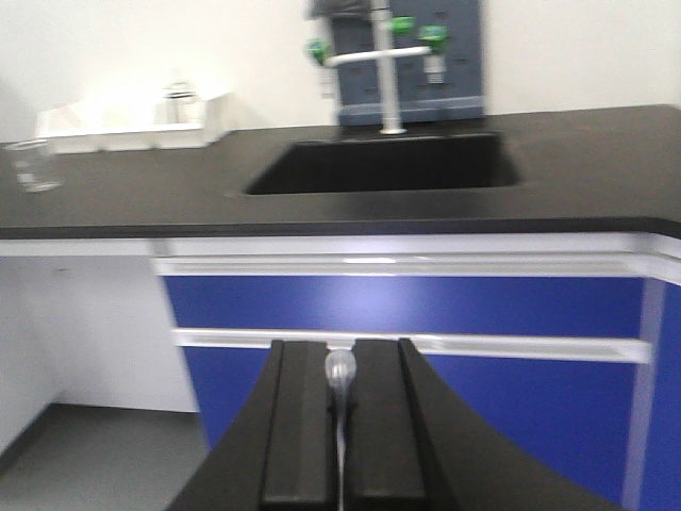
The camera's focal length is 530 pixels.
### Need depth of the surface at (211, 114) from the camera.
~57.4 in

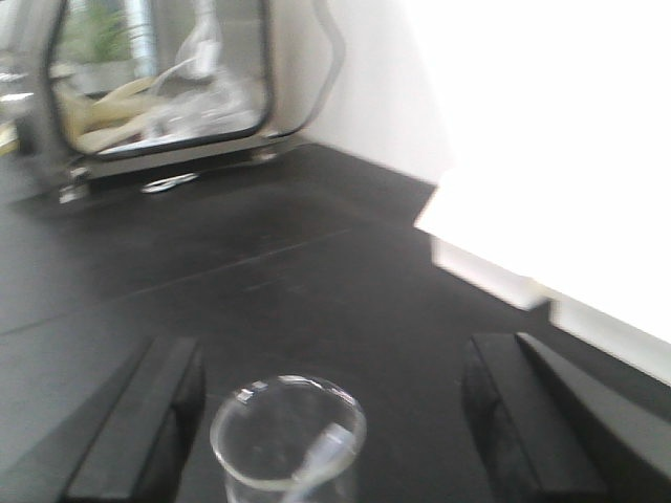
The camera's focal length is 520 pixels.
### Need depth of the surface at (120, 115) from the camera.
~43.5 in

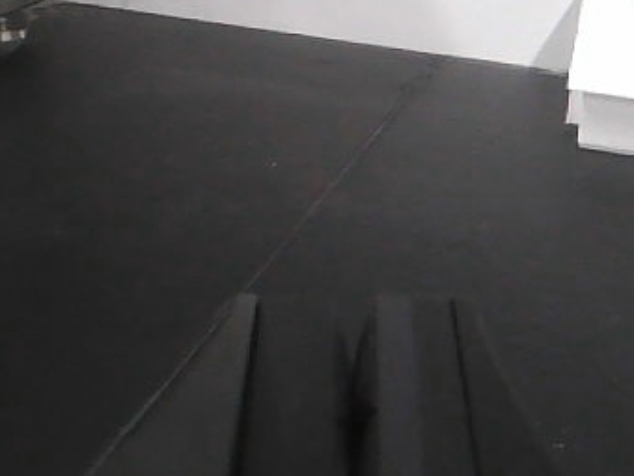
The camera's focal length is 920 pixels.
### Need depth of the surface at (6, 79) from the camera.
~31.2 in

